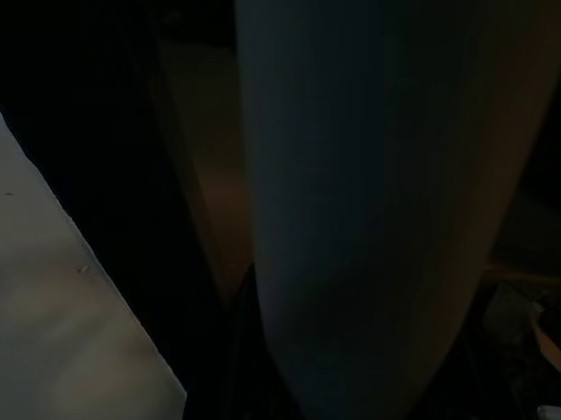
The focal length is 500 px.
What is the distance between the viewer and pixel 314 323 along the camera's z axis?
61mm

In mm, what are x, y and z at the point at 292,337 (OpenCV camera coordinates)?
(2, 17, 65)

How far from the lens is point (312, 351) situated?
0.064m

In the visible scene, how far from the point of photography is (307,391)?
68mm

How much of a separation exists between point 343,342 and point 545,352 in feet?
2.462

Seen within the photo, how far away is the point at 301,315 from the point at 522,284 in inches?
32.05

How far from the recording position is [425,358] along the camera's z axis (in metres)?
0.064

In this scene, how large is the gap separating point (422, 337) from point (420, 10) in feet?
0.127

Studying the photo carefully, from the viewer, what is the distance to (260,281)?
67 millimetres

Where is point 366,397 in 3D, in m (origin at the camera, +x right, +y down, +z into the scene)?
(0.012, 0.025, 0.066)

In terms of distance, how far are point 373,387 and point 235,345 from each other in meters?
0.019

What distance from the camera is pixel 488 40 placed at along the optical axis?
0.145 feet

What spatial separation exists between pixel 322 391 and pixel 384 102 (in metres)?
0.040

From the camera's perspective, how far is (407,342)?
2.41 inches

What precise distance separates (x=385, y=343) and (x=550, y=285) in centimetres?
82.0

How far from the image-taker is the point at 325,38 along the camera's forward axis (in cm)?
4.7

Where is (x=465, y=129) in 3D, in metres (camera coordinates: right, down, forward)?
(0.018, -0.008, 0.048)

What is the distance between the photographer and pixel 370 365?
0.063 metres
